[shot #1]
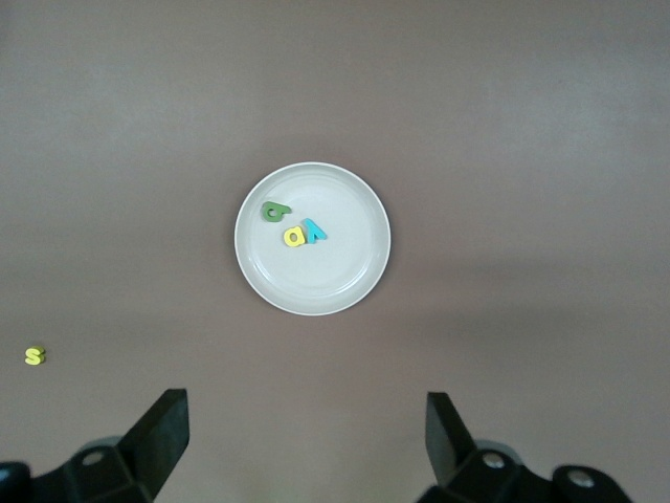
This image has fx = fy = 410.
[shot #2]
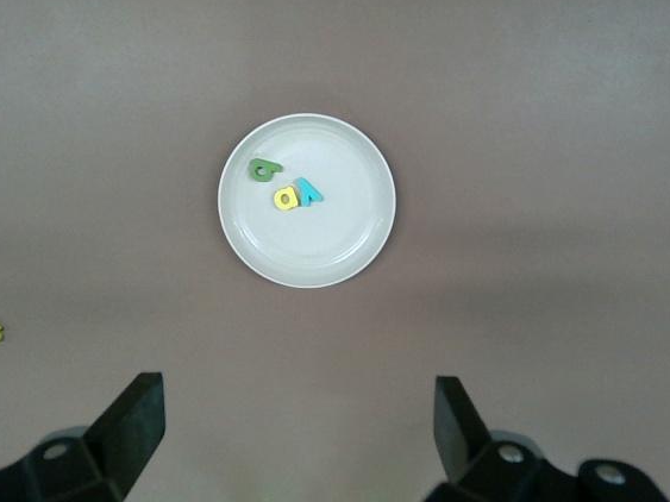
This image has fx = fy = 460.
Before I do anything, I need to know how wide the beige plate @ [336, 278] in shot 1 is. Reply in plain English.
19.9 centimeters, roughly.
